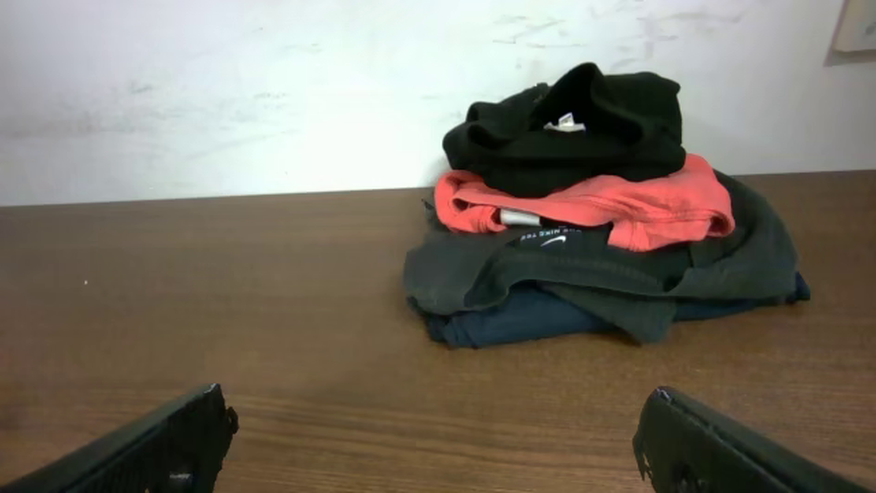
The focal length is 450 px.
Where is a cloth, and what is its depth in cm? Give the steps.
Position in the image: (664, 211)
Edges: (440, 218), (728, 199)
Span in pixels = √((728 − 440)² + (218 − 199)²) = 289 px
Actual span ≈ 21.1 cm
Distance from the camera = focal length × actual span / span in pixels = 450 × 21.1 / 289 = 32.9 cm
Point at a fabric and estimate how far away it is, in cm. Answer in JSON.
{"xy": [537, 315], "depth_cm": 33.3}
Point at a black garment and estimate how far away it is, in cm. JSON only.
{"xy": [530, 159], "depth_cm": 34.0}
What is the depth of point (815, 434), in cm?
25.8
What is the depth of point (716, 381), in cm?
29.8
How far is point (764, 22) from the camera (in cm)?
47.6
